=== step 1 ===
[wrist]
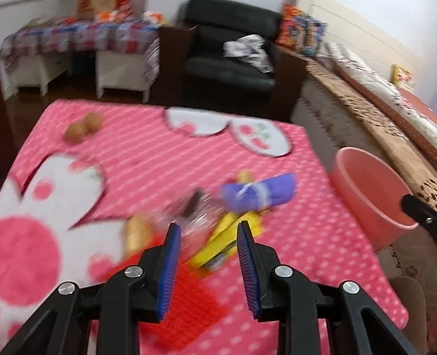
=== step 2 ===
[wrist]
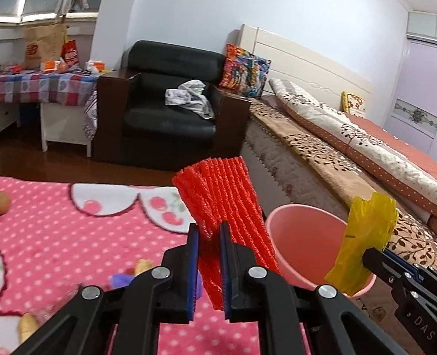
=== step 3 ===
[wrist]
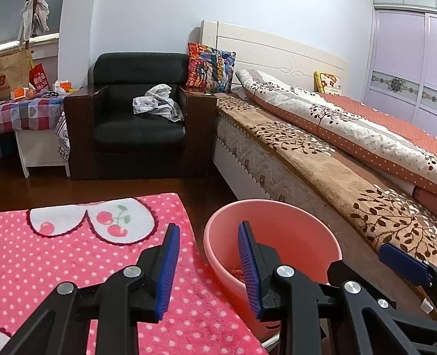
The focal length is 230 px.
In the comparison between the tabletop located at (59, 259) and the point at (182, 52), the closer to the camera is the tabletop located at (59, 259).
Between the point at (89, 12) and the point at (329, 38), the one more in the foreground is the point at (89, 12).
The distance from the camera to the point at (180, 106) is 1434 mm.
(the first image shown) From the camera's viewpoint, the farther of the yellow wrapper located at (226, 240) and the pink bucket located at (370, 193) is the pink bucket.
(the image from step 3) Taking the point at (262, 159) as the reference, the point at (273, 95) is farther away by 340 mm.
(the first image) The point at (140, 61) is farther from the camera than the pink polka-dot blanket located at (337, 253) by 963 mm.
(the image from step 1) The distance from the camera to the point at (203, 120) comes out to 413 mm.
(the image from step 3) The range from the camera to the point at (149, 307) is 66 mm.
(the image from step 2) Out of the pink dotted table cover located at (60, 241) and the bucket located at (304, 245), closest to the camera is the pink dotted table cover.
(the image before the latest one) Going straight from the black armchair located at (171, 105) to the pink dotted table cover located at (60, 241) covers 1272 mm.
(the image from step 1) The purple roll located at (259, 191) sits 271 mm from the camera.
